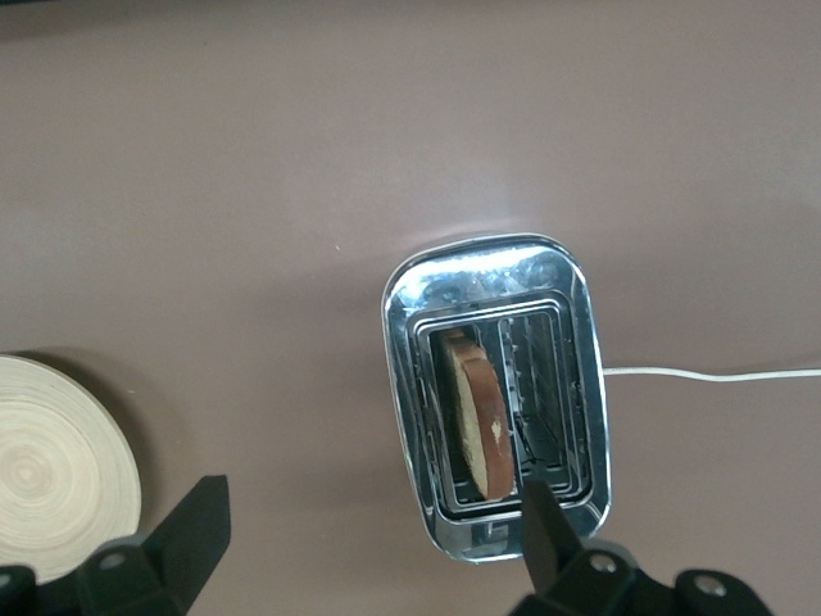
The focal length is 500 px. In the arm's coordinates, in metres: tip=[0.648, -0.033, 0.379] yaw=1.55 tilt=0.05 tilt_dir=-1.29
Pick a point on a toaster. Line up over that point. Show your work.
Toaster: at (494, 276)
Where the gripper would land: (408, 356)
Error right in the picture ≈ 0.062 m
Error up in the picture ≈ 0.058 m
Picture right, in the arm's axes = (cos(yaw), sin(yaw)) = (cos(1.55), sin(1.55)) = (0.021, 1.000)
Picture up, in the arm's axes = (-sin(yaw), cos(yaw)) = (-1.000, 0.021)
Move = error right × picture right + error up × picture up = 0.062 × (0.021, 1.000) + 0.058 × (-1.000, 0.021) = (-0.057, 0.063) m
Target = tip + move = (0.648, -0.033) + (-0.057, 0.063) = (0.591, 0.030) m
Distance to move = √((-0.057)² + 0.063²) = 0.085 m
Lined up already (within 0.02 m)? 0.085 ≥ 0.02, so no
